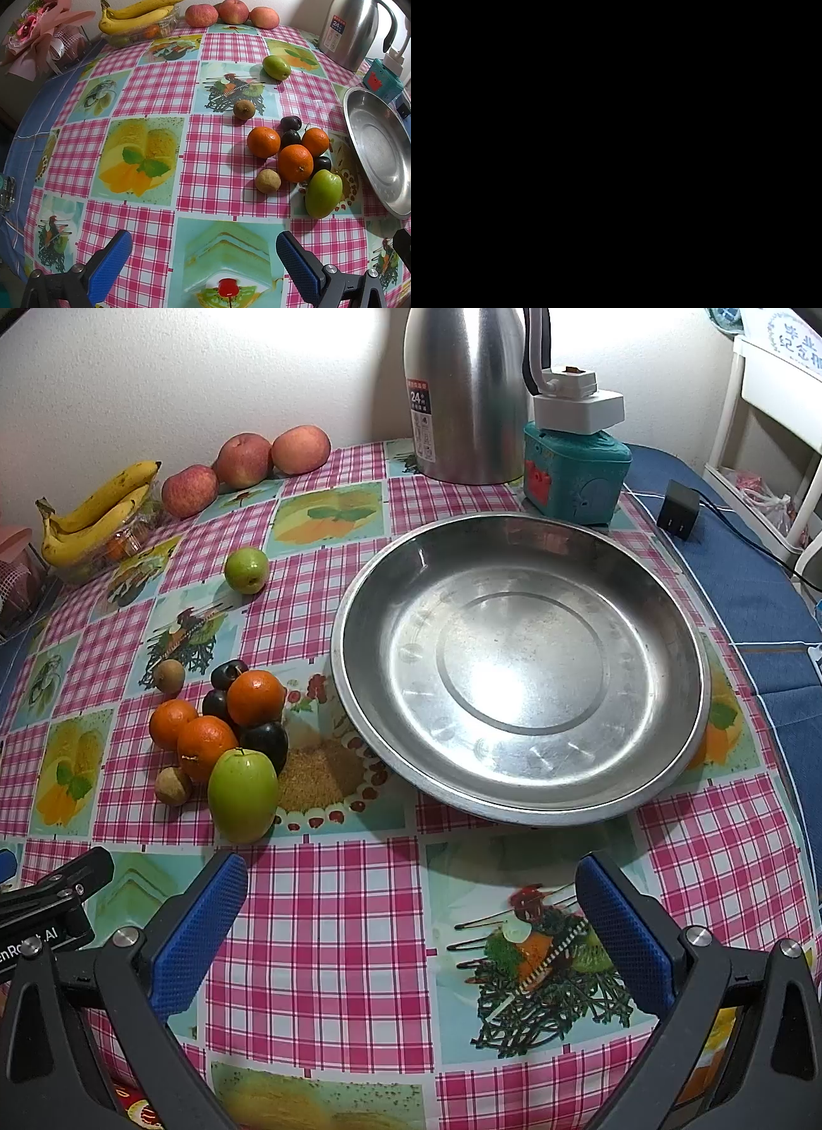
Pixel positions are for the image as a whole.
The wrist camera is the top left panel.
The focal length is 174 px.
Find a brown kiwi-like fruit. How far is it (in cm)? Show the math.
Position in the image: (268, 180)
Edges: (262, 193), (273, 170)
Size in the image = √((273 − 262)² + (193 − 170)²) = 25 px
Real size ≈ 2.5 cm
Depth = focal length × real size ÷ size in the image = 174 × 2.5 ÷ 25 = 17.4 cm
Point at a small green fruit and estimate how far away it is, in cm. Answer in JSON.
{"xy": [276, 67], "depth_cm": 19.9}
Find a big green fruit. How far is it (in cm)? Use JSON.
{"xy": [323, 193], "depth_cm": 13.6}
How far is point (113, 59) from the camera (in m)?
0.282
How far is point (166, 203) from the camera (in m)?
0.182
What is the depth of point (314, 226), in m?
0.160
